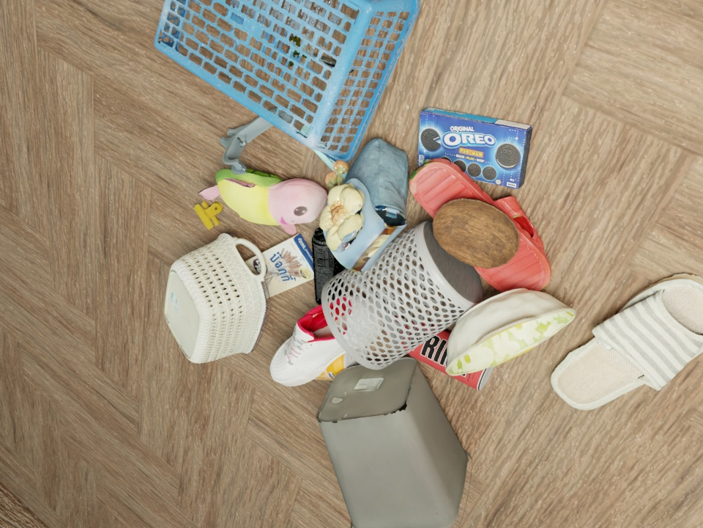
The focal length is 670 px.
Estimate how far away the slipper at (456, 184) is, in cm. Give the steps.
Edge pixels: (432, 159), (542, 290)
Actual span across the view ≈ 23.3 cm
Span in the image = √((542 − 432)² + (290 − 159)²) = 171 px
Depth = focal length × actual span / span in the image = 670 × 23.3 / 171 = 91.3 cm
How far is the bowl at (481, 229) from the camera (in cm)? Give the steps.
Edge pixels: (433, 232), (518, 232)
Actual span across the view ≈ 11.2 cm
Span in the image = 518 − 433 = 85 px
Depth = focal length × actual span / span in the image = 670 × 11.2 / 85 = 88.3 cm
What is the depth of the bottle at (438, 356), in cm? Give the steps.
Edge pixels: (412, 350), (484, 386)
Actual span across the view ≈ 12.7 cm
Span in the image = √((484 − 412)² + (386 − 350)²) = 80 px
Depth = focal length × actual span / span in the image = 670 × 12.7 / 80 = 106.4 cm
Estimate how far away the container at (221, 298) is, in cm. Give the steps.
Edge pixels: (220, 234), (219, 358)
Actual span across the view ≈ 23.0 cm
Span in the image = √((220 − 219)² + (358 − 234)²) = 124 px
Depth = focal length × actual span / span in the image = 670 × 23.0 / 124 = 124.3 cm
